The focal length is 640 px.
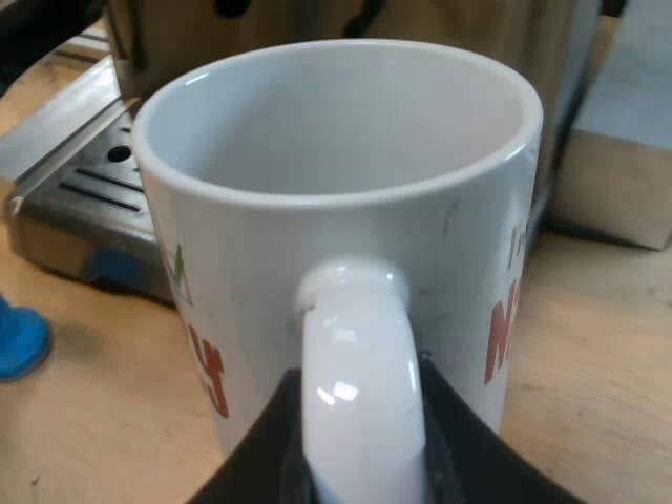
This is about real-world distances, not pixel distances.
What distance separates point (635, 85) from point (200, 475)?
35.8cm

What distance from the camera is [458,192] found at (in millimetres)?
108

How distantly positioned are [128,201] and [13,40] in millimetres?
149

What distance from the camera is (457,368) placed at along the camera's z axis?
14.1cm

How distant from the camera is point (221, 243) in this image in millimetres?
108

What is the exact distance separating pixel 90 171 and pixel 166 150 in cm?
32.5

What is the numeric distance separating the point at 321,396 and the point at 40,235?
380 mm

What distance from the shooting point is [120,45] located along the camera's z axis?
0.444 meters

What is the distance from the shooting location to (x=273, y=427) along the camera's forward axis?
0.277 feet

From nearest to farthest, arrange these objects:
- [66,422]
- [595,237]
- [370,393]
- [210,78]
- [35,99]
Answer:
[370,393], [210,78], [66,422], [595,237], [35,99]

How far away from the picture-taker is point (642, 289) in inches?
16.18

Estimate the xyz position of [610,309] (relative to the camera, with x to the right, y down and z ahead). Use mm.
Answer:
(165, 29, 402)

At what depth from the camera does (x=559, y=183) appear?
1.378 ft

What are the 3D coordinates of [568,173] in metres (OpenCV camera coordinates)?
(0.142, -0.057, 0.412)

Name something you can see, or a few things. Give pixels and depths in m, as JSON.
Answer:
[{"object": "mug", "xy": [336, 158], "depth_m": 0.174}, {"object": "drip tray", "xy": [74, 200], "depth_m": 0.414}, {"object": "blue tamper", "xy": [19, 341], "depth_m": 0.390}]

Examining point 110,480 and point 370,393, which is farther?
point 110,480

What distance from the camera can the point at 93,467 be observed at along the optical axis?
351 mm

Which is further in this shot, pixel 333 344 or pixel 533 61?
pixel 533 61
